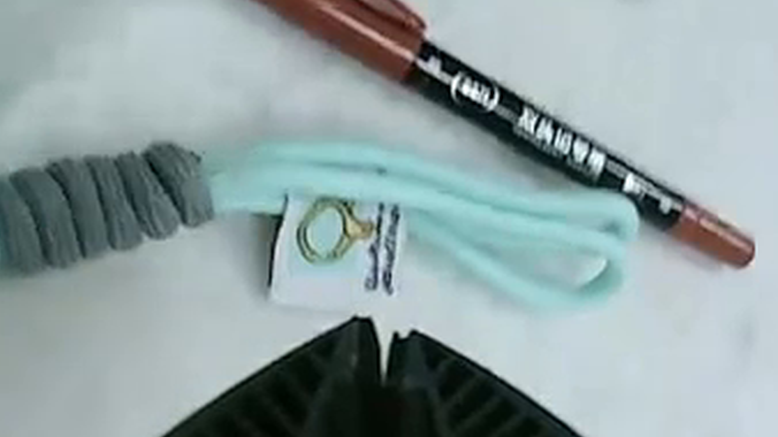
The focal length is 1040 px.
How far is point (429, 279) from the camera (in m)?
0.221
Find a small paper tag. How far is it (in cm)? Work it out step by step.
Location: (339, 249)
Edges: (331, 308), (344, 201)
Size in the image = sqrt((344 - 331)^2 + (308 - 201)^2) = 108 px
Actual size ≈ 2.2 cm
Distance from the camera = focal length * actual size / size in the image = 1040 * 2.2 / 108 = 21.2 cm
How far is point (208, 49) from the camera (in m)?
0.209
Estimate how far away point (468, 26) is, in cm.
24.8
